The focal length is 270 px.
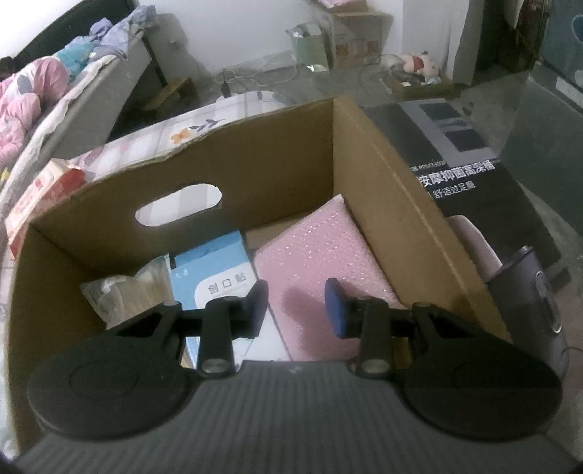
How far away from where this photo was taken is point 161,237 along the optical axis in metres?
0.22

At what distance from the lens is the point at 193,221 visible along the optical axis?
217mm

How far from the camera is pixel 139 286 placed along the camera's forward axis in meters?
0.20

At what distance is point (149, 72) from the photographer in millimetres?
1262

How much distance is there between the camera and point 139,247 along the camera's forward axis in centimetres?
21.8

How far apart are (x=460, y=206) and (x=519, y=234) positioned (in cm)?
9.4

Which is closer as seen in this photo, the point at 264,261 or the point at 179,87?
the point at 264,261

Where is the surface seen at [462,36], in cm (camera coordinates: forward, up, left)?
(86.0, 87.3, -77.0)

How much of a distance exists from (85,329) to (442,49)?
1594mm

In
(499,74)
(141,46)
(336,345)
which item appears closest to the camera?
(336,345)

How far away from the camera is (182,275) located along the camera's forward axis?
0.20 m

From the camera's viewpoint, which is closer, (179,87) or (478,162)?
(478,162)

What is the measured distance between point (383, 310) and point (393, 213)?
0.06 m

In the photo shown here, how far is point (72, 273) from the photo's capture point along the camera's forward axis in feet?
0.63

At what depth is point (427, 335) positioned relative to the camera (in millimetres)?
66

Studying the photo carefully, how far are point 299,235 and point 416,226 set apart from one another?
0.297 feet

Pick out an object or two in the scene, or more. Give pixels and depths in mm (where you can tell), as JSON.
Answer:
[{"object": "dark printed carton", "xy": [470, 182], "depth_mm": 312}, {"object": "plush toy", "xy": [418, 63], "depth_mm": 1024}, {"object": "clear plastic bag", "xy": [123, 291]}, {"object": "open cardboard box", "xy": [276, 153], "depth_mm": 187}, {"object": "blue packet", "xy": [215, 276], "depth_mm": 201}]

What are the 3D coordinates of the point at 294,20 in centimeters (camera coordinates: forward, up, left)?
(132.5, 123.9, 0.9)
